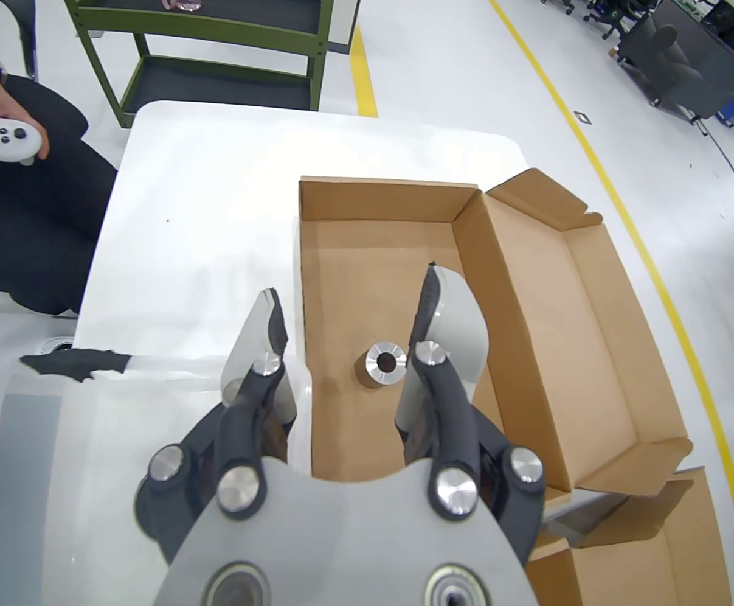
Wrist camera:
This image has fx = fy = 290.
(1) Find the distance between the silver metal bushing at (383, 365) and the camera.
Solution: I'd estimate 26.8cm.
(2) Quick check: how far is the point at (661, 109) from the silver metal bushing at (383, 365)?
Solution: 355.4cm
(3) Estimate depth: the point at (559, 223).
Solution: 41.6cm from the camera.
